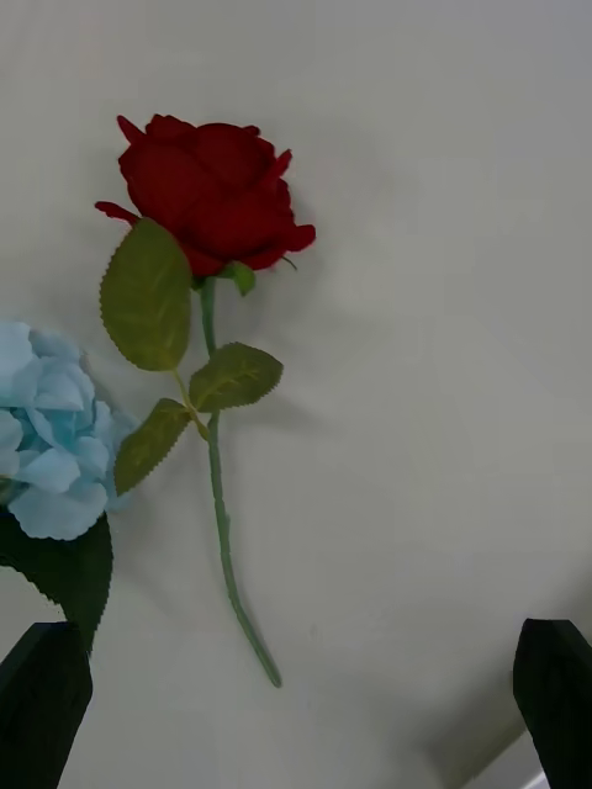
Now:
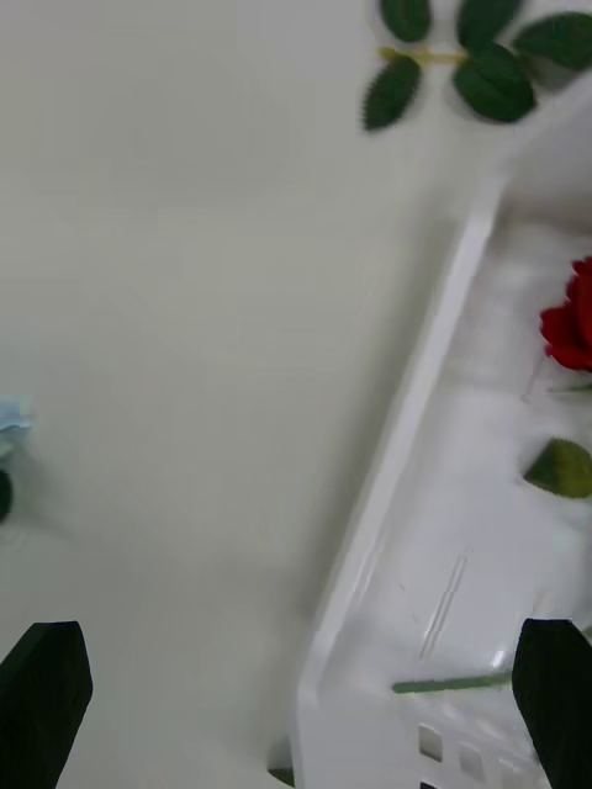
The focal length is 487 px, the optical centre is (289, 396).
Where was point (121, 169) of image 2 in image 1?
[388, 164]
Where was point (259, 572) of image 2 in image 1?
[389, 706]
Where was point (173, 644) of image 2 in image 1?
[254, 750]
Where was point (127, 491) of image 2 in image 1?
[253, 576]
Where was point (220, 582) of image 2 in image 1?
[337, 704]
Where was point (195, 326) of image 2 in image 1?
[419, 414]
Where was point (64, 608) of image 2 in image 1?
[122, 679]
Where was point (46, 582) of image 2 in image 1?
[105, 645]
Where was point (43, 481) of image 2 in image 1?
[138, 531]
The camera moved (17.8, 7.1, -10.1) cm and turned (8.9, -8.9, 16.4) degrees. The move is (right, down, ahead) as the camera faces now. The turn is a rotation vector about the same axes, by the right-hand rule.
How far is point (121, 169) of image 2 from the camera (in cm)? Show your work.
In image 1: (388, 164)
Lens distortion: small
Corrected for the turn = (388, 164) rotated by (-8.9, 8.9, -16.4) degrees = (402, 216)
Disparity in x = 402 - 121 = 281 px
Pixels from centre = 402 - 289 = 113 px
Depth = (focal length * move right - pixels from centre * move ahead) / disparity = (487 * 17.8 - 113 * (-10.1)) / 281 = (8668.6 - (-1141.3)) / 281 = 9809.9 / 281 = 34.9 cm
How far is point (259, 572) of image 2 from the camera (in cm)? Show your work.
In image 1: (389, 706)
Lens distortion: small
Corrected for the turn = (389, 706) rotated by (-8.9, 8.9, -16.4) degrees = (602, 787)
Disparity in x = 602 - 259 = 343 px
Pixels from centre = 602 - 289 = 313 px
Depth = (focal length * move right - pixels from centre * move ahead) / disparity = (487 * 17.8 - 313 * (-10.1)) / 343 = (8668.6 - (-3161.3)) / 343 = 11829.9 / 343 = 34.5 cm
